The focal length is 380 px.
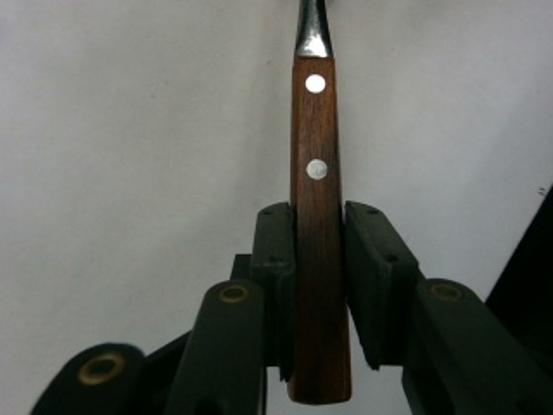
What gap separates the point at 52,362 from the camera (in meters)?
0.129

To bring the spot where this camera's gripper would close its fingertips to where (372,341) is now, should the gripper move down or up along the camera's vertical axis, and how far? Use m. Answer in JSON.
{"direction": "down", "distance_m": 0.018}

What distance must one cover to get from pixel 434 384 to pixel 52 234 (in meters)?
0.131

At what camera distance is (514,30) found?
0.477 ft

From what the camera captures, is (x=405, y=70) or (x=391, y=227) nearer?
(x=391, y=227)

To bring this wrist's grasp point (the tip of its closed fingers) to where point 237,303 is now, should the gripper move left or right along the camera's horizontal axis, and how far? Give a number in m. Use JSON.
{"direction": "left", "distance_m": 0.019}

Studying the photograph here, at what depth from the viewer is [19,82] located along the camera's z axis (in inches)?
5.64

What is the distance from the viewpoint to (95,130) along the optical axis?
141 mm

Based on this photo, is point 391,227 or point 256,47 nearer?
point 391,227

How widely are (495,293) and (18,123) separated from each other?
0.186 m

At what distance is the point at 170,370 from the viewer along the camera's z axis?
0.207 ft

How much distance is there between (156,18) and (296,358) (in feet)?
0.443

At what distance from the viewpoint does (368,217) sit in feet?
0.287

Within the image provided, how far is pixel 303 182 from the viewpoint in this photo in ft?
0.300

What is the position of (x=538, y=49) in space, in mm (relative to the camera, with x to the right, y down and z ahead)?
(103, -62, 144)

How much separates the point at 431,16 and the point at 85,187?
0.148 m

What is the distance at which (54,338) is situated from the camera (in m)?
0.130

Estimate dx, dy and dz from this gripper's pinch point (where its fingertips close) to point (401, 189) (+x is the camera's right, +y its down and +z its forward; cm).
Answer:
(3.3, -1.4, 2.3)

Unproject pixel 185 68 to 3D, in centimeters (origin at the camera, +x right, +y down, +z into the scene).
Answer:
(-3.5, -5.3, 14.4)

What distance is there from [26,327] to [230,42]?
12.6 cm

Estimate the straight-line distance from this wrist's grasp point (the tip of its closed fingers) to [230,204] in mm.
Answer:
38

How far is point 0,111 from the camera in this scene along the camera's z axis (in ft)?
0.465

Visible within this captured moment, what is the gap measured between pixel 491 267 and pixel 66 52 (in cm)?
17.8

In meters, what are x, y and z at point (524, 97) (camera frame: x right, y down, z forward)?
(0.096, -0.042, 0.141)
